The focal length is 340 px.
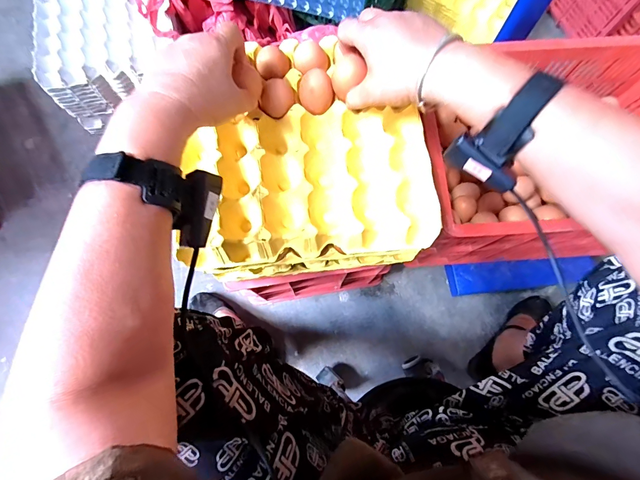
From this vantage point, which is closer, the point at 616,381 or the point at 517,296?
the point at 616,381

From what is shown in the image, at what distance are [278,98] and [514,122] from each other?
0.26m

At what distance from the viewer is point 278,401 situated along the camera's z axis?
0.36 m

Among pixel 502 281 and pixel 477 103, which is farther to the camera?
pixel 502 281

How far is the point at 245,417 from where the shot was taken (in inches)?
11.91

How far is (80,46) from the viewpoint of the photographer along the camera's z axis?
74.4 centimetres

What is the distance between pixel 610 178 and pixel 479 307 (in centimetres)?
61.1

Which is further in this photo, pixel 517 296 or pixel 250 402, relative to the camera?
pixel 517 296

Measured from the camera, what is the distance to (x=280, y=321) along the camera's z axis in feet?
2.58

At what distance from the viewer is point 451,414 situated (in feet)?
1.44

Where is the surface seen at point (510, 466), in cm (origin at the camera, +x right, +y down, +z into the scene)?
(14.5, 17.3, 25.8)

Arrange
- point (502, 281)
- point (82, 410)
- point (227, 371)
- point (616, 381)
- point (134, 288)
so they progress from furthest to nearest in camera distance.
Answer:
1. point (502, 281)
2. point (616, 381)
3. point (227, 371)
4. point (134, 288)
5. point (82, 410)

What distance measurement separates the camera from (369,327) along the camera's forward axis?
78.4 centimetres

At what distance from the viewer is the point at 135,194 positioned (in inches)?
9.31

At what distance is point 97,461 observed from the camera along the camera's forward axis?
155 mm

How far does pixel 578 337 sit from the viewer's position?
425 mm

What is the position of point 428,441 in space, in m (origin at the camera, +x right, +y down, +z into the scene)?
(0.119, 0.222, 0.371)

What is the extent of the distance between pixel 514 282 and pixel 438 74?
1.820 ft

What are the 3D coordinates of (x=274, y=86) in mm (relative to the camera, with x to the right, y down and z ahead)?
(-54, -180, 397)

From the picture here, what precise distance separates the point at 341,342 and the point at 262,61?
592mm

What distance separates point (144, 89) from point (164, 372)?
0.21 m

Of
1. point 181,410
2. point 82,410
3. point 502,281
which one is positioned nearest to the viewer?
point 82,410

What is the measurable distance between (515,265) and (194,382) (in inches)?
26.29
